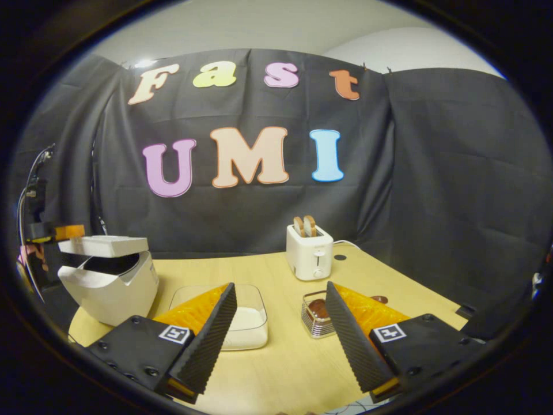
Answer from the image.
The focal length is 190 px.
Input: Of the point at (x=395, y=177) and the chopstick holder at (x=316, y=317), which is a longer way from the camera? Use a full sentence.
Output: In terms of distance to the camera, between the point at (x=395, y=177) and the chopstick holder at (x=316, y=317) the larger belongs to the point at (x=395, y=177).
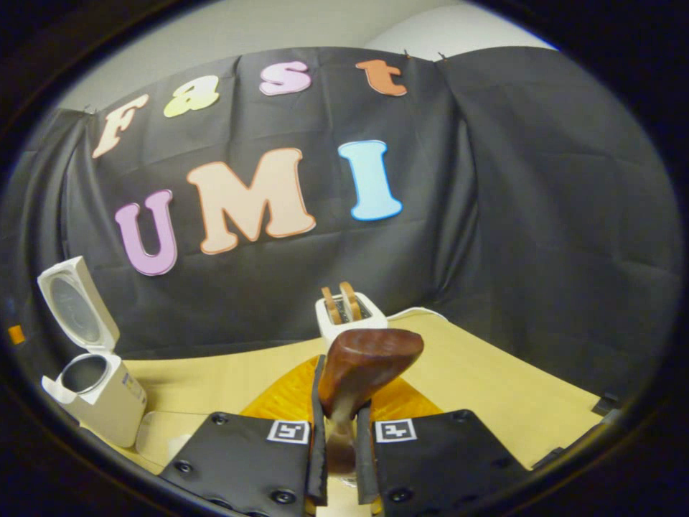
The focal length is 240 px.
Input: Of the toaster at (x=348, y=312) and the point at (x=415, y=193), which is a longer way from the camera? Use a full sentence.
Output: In terms of distance to the camera, between the toaster at (x=348, y=312) and the point at (x=415, y=193) the larger belongs to the point at (x=415, y=193).
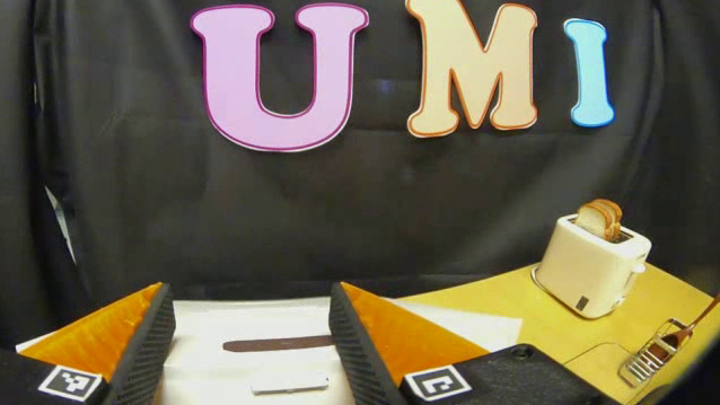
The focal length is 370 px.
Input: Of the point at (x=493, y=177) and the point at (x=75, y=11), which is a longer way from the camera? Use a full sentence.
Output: In terms of distance to the camera, between the point at (x=493, y=177) and the point at (x=75, y=11) the larger belongs to the point at (x=493, y=177).
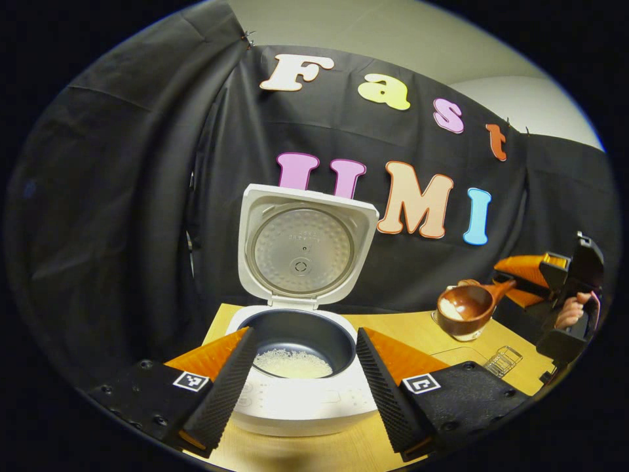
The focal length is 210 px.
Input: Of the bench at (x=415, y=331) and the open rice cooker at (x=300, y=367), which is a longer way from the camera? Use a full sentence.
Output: In terms of distance to the camera, between the bench at (x=415, y=331) and the open rice cooker at (x=300, y=367) the larger belongs to the bench.
